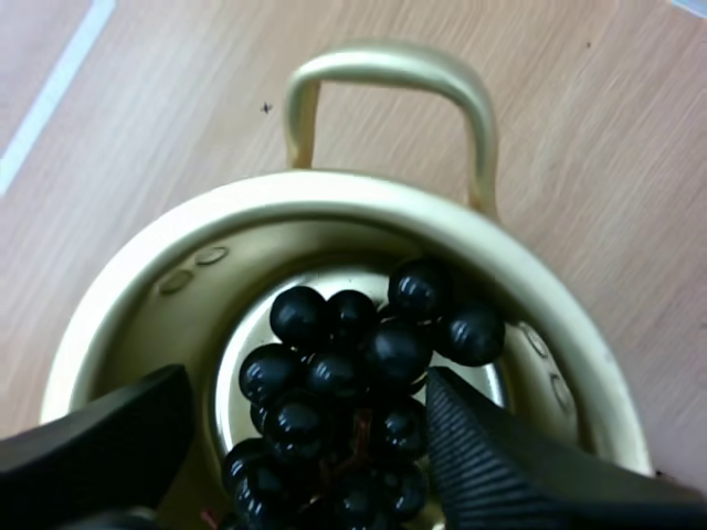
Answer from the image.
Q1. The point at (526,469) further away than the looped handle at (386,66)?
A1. no

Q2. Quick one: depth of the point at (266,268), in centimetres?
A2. 16.2 centimetres

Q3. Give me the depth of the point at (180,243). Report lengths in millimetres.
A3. 121 millimetres

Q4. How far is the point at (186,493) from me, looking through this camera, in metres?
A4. 0.161 metres

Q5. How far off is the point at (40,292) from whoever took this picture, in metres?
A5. 0.215 metres

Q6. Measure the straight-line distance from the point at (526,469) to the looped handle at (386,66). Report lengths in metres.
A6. 0.081 metres

